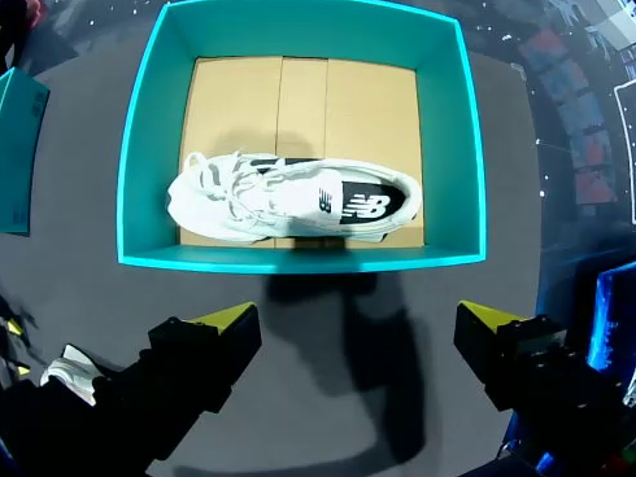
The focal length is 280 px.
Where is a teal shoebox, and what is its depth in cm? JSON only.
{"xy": [300, 3], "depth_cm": 24.8}
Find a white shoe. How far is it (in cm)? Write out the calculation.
Location: (293, 202)
Edges: (294, 160), (294, 236)
Span in pixels = 236 - 160 = 76 px
True span ≈ 7.7 cm
Distance = focal length * true span / span in pixels = 280 * 7.7 / 76 = 28.4 cm
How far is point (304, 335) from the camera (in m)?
0.355
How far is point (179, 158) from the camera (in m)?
0.325
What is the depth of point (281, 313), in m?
0.350
